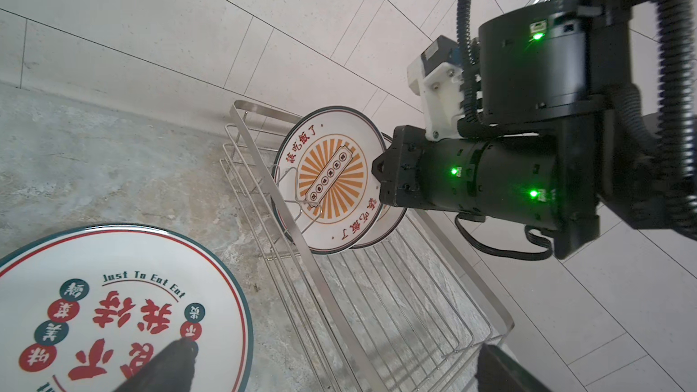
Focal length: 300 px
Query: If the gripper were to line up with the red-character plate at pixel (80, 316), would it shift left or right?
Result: Looks like left.
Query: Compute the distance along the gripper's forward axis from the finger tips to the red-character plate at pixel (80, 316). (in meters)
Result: 0.107 m.
